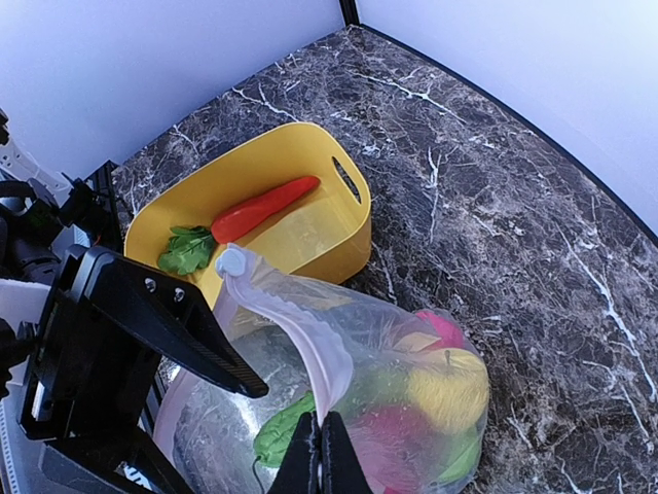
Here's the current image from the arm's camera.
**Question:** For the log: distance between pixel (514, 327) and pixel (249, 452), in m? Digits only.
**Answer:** 0.357

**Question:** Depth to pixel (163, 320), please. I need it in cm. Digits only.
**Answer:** 11.9

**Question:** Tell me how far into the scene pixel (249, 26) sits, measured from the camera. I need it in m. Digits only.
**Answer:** 0.685

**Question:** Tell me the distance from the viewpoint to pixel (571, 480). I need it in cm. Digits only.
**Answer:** 26.8

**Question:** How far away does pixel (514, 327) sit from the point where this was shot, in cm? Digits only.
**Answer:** 37.2

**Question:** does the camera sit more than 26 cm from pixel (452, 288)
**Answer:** yes

